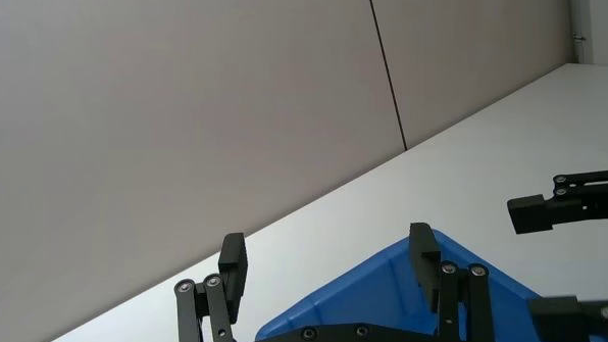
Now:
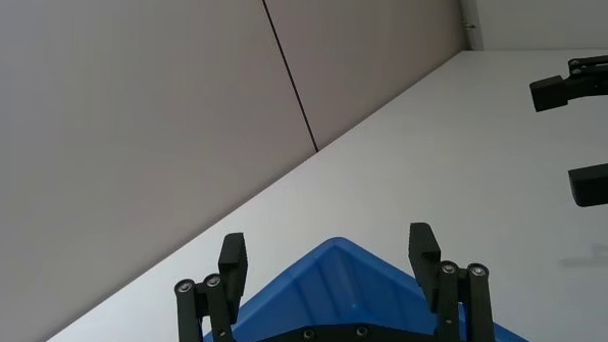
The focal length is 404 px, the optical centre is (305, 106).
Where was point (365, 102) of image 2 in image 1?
[458, 107]
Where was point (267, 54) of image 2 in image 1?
[369, 53]
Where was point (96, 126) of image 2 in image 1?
[218, 106]
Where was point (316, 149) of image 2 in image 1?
[405, 148]
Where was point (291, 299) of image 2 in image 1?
[383, 278]
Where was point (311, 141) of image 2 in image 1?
[401, 139]
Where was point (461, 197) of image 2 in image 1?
hidden
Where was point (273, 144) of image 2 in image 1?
[366, 138]
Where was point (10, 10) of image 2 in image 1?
[163, 3]
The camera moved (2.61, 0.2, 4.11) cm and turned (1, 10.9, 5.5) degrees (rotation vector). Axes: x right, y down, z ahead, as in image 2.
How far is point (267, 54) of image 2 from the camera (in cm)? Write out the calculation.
In image 1: (369, 53)
Lens distortion: small
Corrected for the turn = (369, 53) rotated by (-1, -10.9, -5.5) degrees = (287, 59)
Disparity in x = 287 - 267 = 20 px
Pixels from centre = 287 - 305 = -18 px
Depth = (focal length * move right - pixels from centre * move ahead) / disparity = (404 * 2.61 - (-18) * 4.11) / 20 = (1054.44 - (-73.98)) / 20 = 1128.42 / 20 = 56.4 cm
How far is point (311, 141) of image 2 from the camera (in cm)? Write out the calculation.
In image 1: (401, 139)
Lens distortion: small
Corrected for the turn = (401, 139) rotated by (-1, -10.9, -5.5) degrees = (326, 140)
Disparity in x = 326 - 311 = 15 px
Pixels from centre = 326 - 305 = 21 px
Depth = (focal length * move right - pixels from centre * move ahead) / disparity = (404 * 2.61 - 21 * 4.11) / 15 = (1054.44 - 86.31) / 15 = 968.13 / 15 = 64.5 cm
